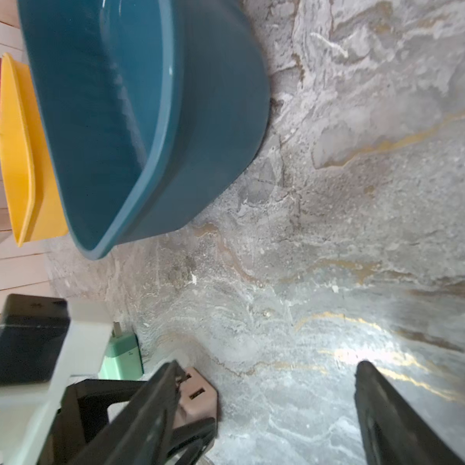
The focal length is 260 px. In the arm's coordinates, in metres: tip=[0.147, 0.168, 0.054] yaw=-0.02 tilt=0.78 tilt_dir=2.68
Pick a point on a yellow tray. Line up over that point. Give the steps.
Yellow tray: at (33, 202)
Where the gripper would land: (333, 327)
Offset right in the picture ≈ -0.310 m
Offset up in the picture ≈ 0.046 m
Picture right, in the arm's axes = (cos(yaw), sin(yaw)) = (cos(-0.02), sin(-0.02)) = (1.000, -0.020)
Picture up, in the arm's axes = (-sin(yaw), cos(yaw)) = (0.020, 1.000)
Move = offset right * picture right + offset up * picture up = -0.310 * (1.000, -0.020) + 0.046 * (0.020, 1.000) = (-0.309, 0.052) m
Target = tip + move = (0.147, 0.168) + (-0.309, 0.052) = (-0.162, 0.220) m
Distance to move = sqrt((-0.309)^2 + 0.052^2) = 0.313 m
Lined up to begin with (within 0.02 m)? 0.313 >= 0.02, so no
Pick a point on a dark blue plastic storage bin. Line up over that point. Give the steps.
Dark blue plastic storage bin: at (150, 78)
Where the gripper would land: (333, 327)
Offset right in the picture ≈ -0.172 m
Offset up in the picture ≈ 0.145 m
Picture right, in the arm's axes = (cos(yaw), sin(yaw)) = (cos(-0.02), sin(-0.02)) = (1.000, -0.020)
Picture up, in the arm's axes = (-sin(yaw), cos(yaw)) = (0.020, 1.000)
Move = offset right * picture right + offset up * picture up = -0.172 * (1.000, -0.020) + 0.145 * (0.020, 1.000) = (-0.169, 0.148) m
Target = tip + move = (0.147, 0.168) + (-0.169, 0.148) = (-0.022, 0.316) m
Distance to move = sqrt((-0.169)^2 + 0.148^2) = 0.225 m
Lined up to begin with (within 0.02 m)? 0.225 >= 0.02, so no
